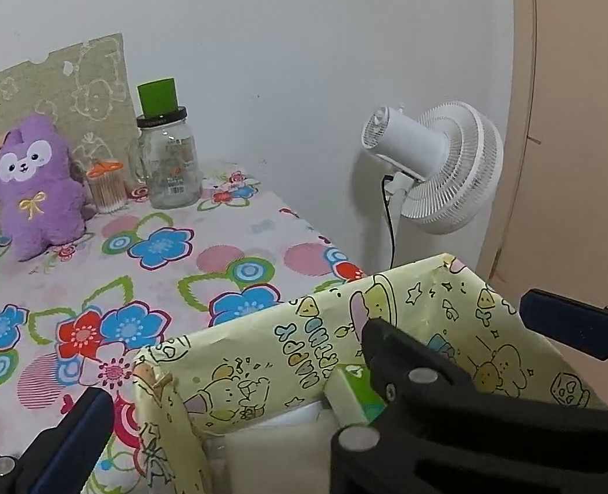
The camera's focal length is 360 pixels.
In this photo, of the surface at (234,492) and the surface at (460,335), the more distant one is the surface at (460,335).
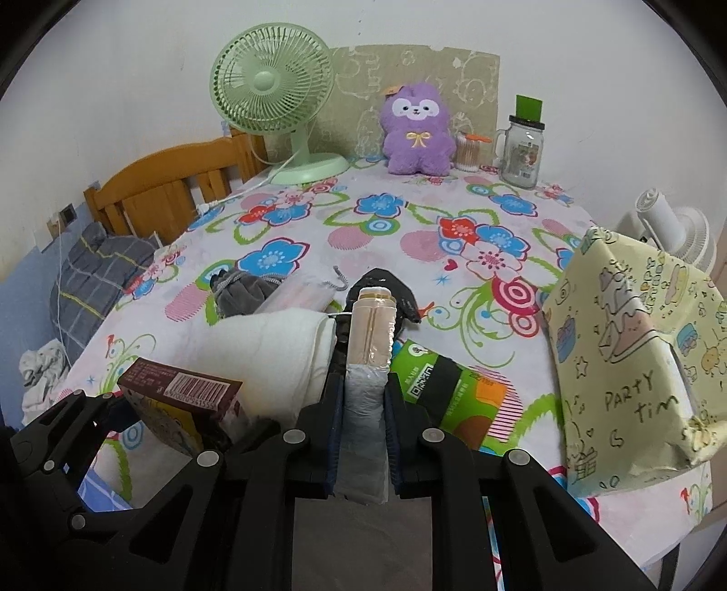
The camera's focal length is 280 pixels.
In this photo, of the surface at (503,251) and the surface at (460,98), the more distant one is the surface at (460,98).
